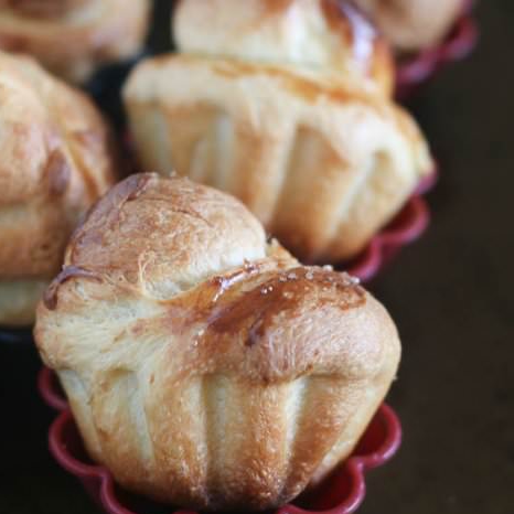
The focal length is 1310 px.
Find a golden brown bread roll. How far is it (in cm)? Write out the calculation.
Location: (210, 349)
Opposite edges: (67, 249), (352, 448)
Size in pixels = sqrt((352 - 67)**2 + (448 - 249)**2) = 348 px
True size ~ 7.0 cm
Depth = focal length * true size / size in pixels = 1310 * 7.0 / 348 = 26.4 cm
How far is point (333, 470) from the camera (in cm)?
27.9
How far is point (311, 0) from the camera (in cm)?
33.1
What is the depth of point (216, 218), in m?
0.274
